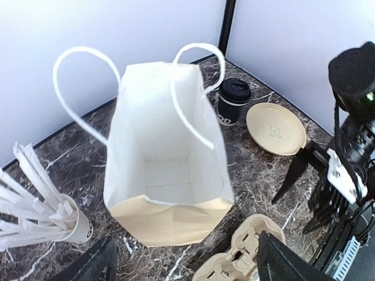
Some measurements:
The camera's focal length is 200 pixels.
- distance left right from fingers to the takeout coffee at (234, 101), in inches?
- right 4.8 inches
- Say whether the arm needs to shift left or right to align with the brown paper bag at (167, 176).
- left
- In gripper-forward terms, how far away is the brown paper bag at (167, 176) from the tips, in inches?
- 13.0 inches
